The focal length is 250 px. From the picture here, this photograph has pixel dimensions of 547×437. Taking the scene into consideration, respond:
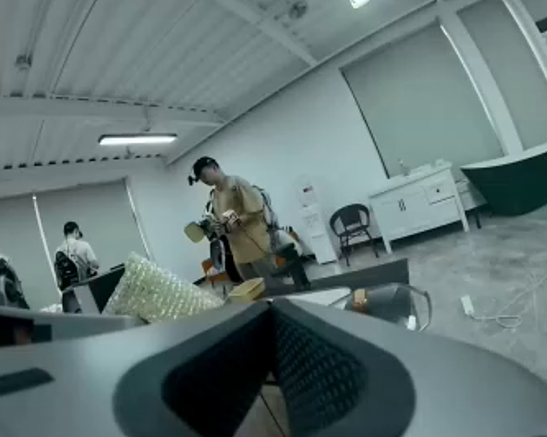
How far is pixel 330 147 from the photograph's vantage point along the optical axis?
3.489 meters

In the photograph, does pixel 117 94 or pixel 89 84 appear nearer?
pixel 89 84

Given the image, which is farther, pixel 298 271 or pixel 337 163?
pixel 337 163

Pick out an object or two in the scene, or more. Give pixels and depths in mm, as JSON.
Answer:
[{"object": "lid", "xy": [380, 303], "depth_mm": 626}]

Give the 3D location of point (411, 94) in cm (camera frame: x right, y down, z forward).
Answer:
(188.5, -162.1, 281.1)

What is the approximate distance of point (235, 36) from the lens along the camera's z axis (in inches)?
87.04

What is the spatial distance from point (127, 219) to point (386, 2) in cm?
558.5

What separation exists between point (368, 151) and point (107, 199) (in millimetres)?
4656

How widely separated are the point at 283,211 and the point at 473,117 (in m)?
3.122

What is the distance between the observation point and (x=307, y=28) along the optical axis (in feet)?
8.058

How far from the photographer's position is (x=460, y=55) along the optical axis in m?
2.325

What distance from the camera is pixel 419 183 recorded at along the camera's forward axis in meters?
2.533

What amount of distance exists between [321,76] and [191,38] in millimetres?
2063

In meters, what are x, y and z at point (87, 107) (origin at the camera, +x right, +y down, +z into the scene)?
(-2.085, -1.164, 2.186)

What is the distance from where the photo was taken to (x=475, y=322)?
1208 mm

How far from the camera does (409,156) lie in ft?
9.938

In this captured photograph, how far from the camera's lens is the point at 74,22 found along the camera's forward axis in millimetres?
1188
